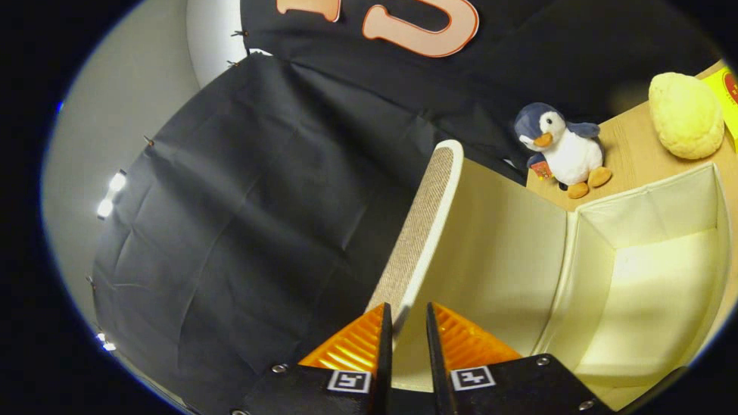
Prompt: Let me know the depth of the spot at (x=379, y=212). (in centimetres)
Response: 75.9 centimetres.

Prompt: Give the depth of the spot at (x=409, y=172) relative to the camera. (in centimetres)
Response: 84.8 centimetres.

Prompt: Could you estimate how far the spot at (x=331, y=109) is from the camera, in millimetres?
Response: 868 millimetres.

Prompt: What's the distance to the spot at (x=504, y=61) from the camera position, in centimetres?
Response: 46.6 centimetres.

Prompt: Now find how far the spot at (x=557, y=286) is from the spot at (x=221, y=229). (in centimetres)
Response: 75.4 centimetres.

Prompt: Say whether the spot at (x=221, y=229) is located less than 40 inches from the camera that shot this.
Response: Yes.

